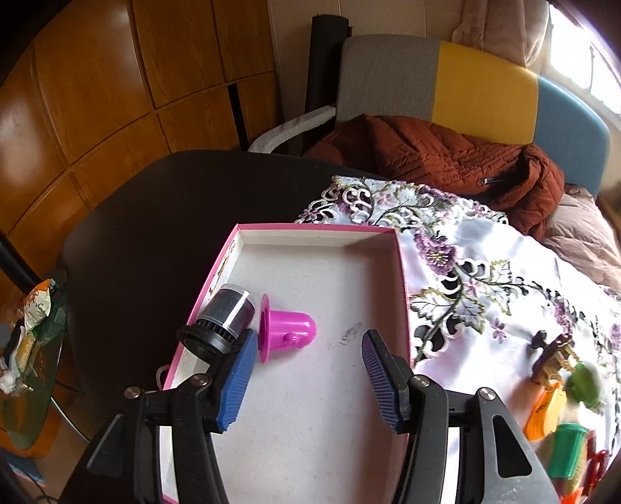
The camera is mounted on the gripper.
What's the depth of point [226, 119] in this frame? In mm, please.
910 mm or so.
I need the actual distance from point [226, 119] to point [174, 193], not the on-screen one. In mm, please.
Somewhere around 741 mm.
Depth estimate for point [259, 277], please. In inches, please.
Around 10.1 in.
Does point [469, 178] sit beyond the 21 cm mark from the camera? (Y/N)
Y
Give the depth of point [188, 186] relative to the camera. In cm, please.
About 43.7 cm from the camera.
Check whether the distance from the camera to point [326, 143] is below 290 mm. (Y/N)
N
